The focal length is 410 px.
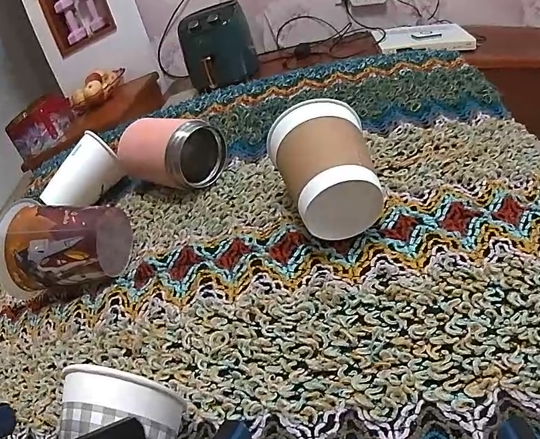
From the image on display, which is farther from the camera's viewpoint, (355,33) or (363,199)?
(355,33)

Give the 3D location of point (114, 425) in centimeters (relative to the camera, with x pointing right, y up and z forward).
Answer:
(-6.7, -7.6, 14.4)

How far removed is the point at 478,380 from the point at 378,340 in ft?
0.192

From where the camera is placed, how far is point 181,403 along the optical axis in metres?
0.189

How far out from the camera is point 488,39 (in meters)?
1.268

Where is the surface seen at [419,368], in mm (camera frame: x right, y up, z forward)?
(76, -76, 191)

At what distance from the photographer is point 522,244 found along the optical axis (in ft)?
0.740

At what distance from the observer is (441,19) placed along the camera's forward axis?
55.52 inches

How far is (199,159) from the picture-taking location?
36.3 centimetres

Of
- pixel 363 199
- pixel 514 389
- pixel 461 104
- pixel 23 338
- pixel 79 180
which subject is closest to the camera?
pixel 514 389

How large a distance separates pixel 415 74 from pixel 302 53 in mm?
1064

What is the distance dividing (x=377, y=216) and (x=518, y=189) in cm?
11.0

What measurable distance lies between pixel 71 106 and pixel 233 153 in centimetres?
130.2

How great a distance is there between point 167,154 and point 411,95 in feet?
0.807

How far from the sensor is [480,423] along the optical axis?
0.159 metres

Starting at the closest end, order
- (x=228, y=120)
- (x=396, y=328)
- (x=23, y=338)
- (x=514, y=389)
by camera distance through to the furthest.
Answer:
(x=514, y=389), (x=396, y=328), (x=23, y=338), (x=228, y=120)

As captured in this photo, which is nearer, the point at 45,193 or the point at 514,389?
the point at 514,389

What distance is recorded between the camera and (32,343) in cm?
31.4

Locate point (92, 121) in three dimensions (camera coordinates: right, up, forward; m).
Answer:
(-0.632, 0.365, 1.339)

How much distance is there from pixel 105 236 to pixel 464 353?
0.264m

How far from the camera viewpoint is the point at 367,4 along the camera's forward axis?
1.402m

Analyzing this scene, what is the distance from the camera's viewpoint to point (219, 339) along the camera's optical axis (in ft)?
0.810

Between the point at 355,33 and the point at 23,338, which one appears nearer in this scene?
the point at 23,338
